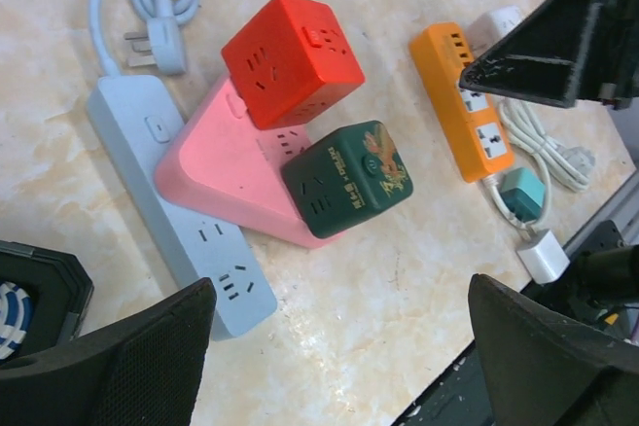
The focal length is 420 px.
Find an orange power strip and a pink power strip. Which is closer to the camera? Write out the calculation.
Orange power strip: pixel (439, 48), depth ≈ 41.0 cm
Pink power strip: pixel (218, 179), depth ≈ 24.0 cm
Comparison: 24.0 < 41.0
Closer: pink power strip
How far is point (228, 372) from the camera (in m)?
0.279
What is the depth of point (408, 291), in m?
0.367
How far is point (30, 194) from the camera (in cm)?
24.5
